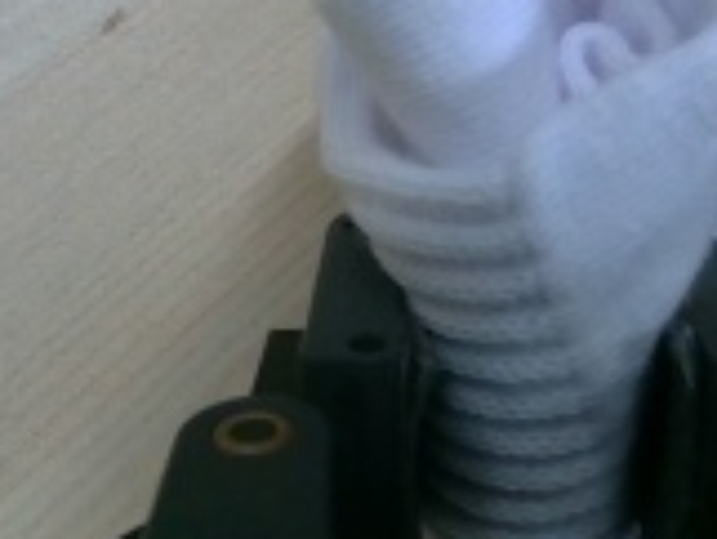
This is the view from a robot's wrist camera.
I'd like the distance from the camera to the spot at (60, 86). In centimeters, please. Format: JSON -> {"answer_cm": 14.6}
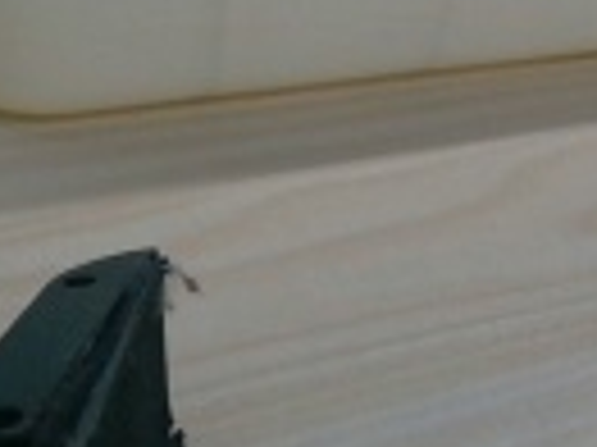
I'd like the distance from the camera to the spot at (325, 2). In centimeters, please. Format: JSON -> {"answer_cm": 21.7}
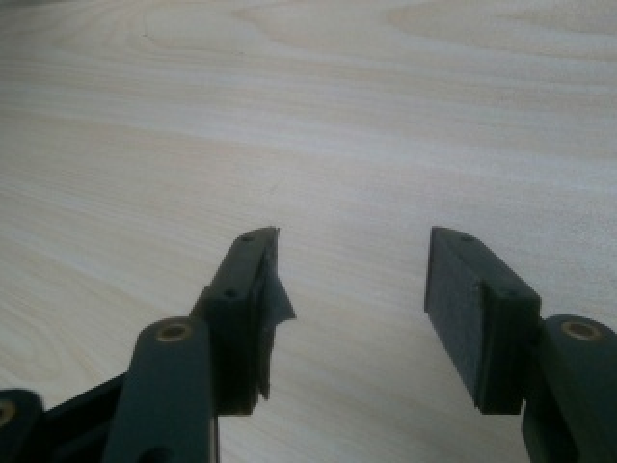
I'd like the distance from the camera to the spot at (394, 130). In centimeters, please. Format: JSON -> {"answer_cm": 16.1}
